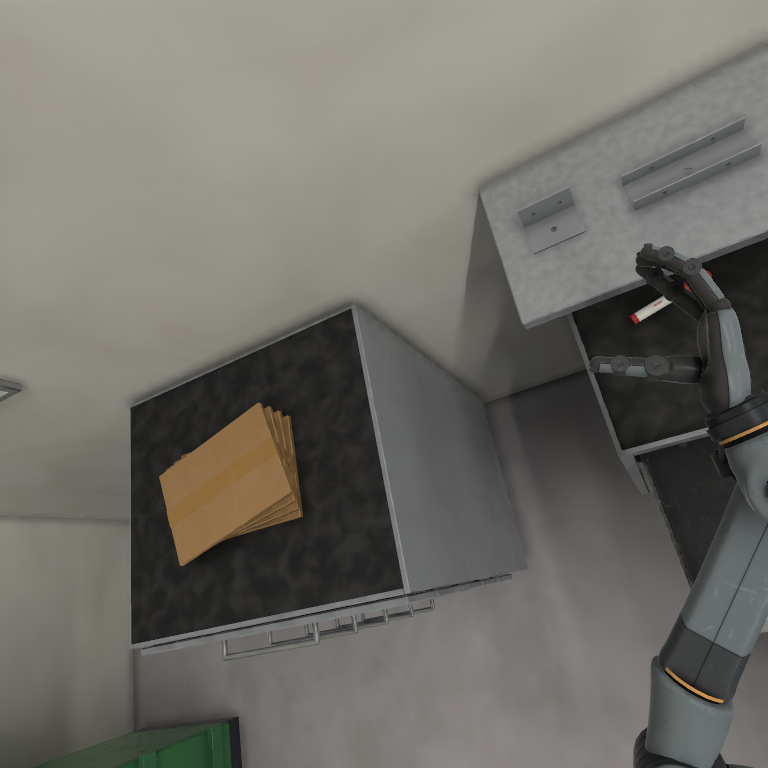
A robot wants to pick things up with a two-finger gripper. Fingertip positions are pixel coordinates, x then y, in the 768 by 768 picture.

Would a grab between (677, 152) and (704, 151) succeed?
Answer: No

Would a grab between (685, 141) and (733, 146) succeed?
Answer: Yes

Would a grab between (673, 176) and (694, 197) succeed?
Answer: Yes

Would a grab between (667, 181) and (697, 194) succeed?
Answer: Yes

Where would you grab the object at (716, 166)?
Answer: [[686, 172], [703, 192]]

